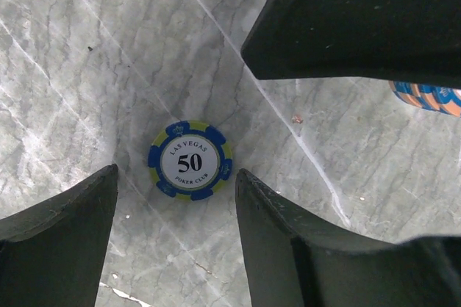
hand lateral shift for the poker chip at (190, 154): right by 0.007 metres
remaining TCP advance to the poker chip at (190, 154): 0.008 metres
